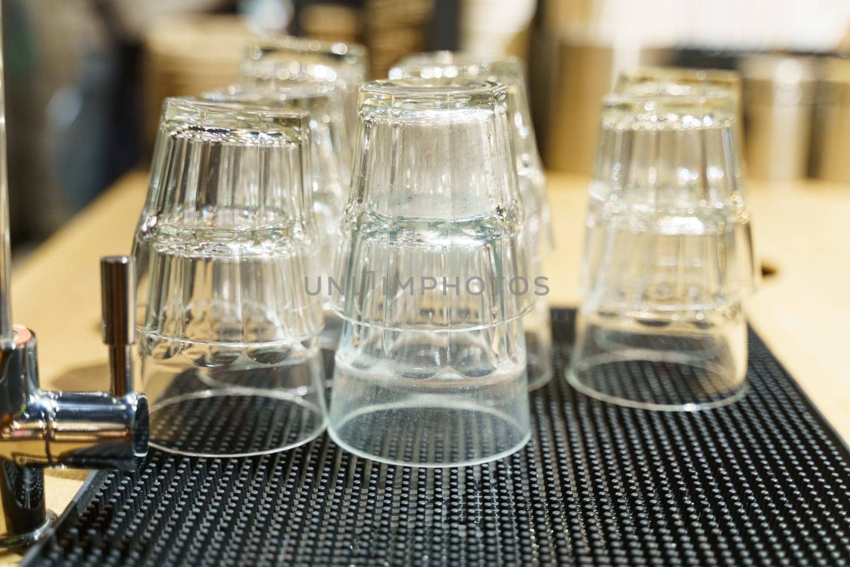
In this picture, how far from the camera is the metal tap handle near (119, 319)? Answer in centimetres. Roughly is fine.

60 centimetres

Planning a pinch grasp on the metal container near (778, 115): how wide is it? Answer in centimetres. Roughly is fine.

6 centimetres

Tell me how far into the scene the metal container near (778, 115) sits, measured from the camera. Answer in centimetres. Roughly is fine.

137 centimetres

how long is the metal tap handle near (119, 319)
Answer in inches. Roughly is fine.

2 inches

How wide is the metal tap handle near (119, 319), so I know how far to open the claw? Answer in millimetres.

13 millimetres

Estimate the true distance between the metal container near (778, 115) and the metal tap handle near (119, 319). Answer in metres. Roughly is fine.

0.91 metres

